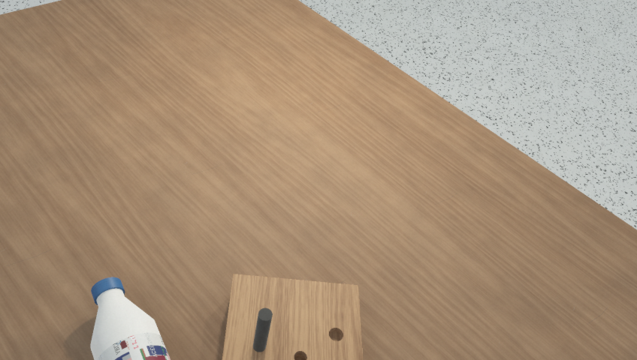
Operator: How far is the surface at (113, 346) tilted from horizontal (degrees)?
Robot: about 25 degrees
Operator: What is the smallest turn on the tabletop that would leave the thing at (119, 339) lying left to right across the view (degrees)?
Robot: about 60 degrees
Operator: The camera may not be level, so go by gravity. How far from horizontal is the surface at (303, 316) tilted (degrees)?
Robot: about 0 degrees
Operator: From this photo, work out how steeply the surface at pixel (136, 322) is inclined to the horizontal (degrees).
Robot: about 23 degrees
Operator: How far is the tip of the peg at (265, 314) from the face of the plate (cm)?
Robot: about 6.1cm
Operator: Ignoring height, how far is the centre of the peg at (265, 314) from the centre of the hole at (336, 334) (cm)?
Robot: about 7.9cm
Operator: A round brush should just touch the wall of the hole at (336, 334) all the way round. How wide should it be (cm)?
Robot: about 1.5cm
